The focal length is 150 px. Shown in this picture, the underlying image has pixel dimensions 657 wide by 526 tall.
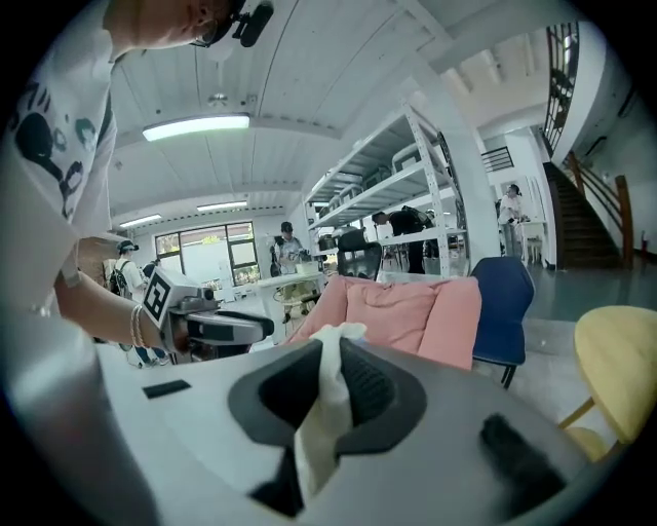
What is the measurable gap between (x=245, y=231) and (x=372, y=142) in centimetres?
513.1

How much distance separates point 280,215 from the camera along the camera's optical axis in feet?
17.443

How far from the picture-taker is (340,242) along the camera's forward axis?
1.444 m

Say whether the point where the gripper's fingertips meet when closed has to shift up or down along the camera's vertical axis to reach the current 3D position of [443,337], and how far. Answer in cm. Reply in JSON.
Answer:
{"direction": "down", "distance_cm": 13.9}

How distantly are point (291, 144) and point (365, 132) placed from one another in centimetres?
131.7

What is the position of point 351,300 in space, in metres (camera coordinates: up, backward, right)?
(-0.160, -0.669, 0.093)

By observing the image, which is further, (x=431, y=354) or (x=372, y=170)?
(x=372, y=170)

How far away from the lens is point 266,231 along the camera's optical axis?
518.3 cm

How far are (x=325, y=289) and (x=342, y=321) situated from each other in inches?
7.05

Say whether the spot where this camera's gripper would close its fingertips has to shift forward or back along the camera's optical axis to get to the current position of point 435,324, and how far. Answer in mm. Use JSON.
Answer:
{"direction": "forward", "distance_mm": 271}

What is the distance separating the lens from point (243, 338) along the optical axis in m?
0.162

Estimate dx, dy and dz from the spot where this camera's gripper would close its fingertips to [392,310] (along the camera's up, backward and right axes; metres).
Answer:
(-0.106, -0.392, 0.219)

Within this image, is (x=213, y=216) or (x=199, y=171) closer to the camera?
(x=199, y=171)

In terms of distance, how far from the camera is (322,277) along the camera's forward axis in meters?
2.112

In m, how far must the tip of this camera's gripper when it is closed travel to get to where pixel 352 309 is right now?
0.572

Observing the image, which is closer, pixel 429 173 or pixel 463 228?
pixel 429 173

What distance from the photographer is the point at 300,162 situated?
2.953 metres

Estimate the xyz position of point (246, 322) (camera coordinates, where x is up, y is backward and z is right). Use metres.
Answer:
(-0.072, -0.174, -0.104)

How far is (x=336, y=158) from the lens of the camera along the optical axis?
240.6 cm

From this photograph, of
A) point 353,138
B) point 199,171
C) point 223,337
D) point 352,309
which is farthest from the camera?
point 199,171

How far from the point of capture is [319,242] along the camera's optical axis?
7.786 ft

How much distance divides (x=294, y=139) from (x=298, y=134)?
1.419 feet

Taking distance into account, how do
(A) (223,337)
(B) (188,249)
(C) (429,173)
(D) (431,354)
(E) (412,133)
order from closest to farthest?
1. (A) (223,337)
2. (D) (431,354)
3. (C) (429,173)
4. (E) (412,133)
5. (B) (188,249)

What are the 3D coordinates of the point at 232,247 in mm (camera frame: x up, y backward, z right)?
(589, -4815, -3370)

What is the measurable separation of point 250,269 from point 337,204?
446.5 centimetres

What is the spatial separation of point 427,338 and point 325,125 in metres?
2.837

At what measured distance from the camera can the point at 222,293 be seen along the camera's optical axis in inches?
182.72
